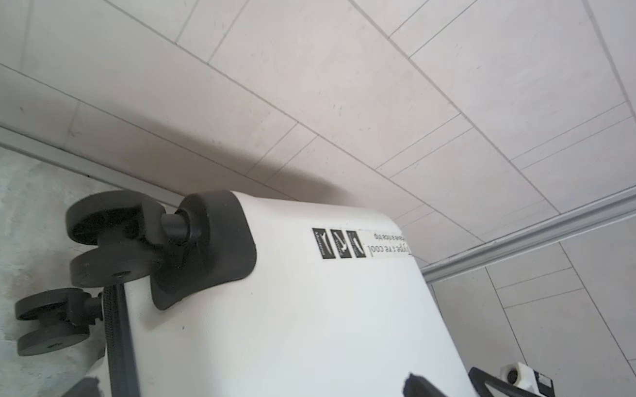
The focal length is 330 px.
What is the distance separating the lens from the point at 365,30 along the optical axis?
0.351 meters

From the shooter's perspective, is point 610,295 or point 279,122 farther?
point 610,295

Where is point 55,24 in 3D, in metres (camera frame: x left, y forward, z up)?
(0.251, 0.273, 0.158)

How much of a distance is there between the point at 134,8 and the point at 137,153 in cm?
18.9

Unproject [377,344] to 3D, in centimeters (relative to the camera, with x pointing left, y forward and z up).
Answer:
(-4.3, 26.5, -10.7)

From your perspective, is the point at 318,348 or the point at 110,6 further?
the point at 110,6

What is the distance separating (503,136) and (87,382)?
54.5cm

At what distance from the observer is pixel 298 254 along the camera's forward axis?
0.242m

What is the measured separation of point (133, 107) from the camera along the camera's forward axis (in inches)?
14.27

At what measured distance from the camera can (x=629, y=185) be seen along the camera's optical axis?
0.660m

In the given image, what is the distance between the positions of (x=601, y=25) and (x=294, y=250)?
1.270 feet

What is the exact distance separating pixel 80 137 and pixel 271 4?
0.284m

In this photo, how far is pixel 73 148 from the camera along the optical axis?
374 mm

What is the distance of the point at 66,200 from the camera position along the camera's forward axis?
333 millimetres

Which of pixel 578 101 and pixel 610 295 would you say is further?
pixel 610 295

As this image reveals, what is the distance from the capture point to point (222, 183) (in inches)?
19.32

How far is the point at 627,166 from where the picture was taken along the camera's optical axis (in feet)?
1.994

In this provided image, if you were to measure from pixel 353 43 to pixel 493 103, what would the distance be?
208 mm

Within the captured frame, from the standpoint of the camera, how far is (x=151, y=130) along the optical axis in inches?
15.44

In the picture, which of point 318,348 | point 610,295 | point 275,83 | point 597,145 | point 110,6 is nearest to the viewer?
point 318,348

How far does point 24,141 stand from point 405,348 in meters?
0.460

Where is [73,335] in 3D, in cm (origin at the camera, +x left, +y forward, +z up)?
(20.8, 24.2, -11.0)

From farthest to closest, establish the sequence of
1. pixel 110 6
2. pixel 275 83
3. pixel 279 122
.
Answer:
pixel 279 122, pixel 275 83, pixel 110 6
